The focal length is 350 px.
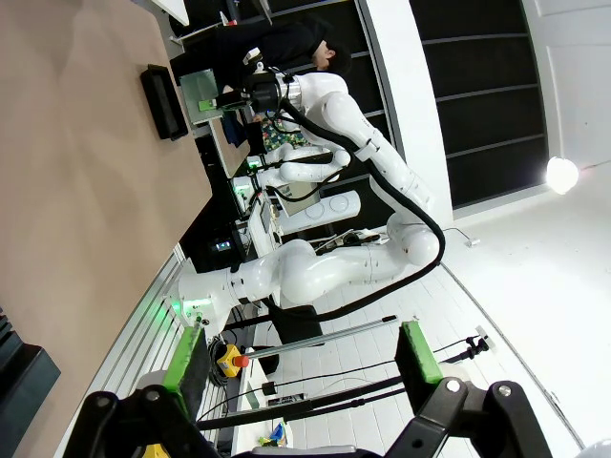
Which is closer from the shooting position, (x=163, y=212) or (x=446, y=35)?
(x=163, y=212)

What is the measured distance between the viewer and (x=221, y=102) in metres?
0.691

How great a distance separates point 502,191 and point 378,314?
10.842 ft

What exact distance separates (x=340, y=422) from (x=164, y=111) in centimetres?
277.5

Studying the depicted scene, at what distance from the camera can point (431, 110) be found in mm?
4443

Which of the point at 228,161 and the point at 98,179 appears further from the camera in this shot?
the point at 228,161

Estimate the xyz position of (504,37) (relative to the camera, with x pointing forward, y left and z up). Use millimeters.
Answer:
(4216, -3190, 3140)

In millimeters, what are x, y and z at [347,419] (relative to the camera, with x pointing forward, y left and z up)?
(2648, -370, -1580)

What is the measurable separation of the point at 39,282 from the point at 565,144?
636.4 centimetres

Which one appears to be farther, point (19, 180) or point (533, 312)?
point (533, 312)

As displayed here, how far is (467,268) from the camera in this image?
3.957m

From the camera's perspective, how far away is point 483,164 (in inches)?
196.01

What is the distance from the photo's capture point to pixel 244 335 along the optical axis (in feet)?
10.323

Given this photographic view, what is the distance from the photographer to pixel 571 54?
351.1 cm

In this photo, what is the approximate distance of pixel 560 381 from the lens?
6.883 feet

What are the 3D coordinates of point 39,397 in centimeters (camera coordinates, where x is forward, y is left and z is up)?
(18.5, 20.2, -12.4)

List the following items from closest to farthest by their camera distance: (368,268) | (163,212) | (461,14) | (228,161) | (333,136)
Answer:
1. (163,212)
2. (333,136)
3. (368,268)
4. (228,161)
5. (461,14)

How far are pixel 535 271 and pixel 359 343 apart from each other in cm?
227.7

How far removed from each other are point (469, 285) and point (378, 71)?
3.115 m

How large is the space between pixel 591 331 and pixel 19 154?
383.0 cm

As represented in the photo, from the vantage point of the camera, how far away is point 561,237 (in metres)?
3.819

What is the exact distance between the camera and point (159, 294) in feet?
2.660

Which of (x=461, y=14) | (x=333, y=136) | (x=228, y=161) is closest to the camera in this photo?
(x=333, y=136)
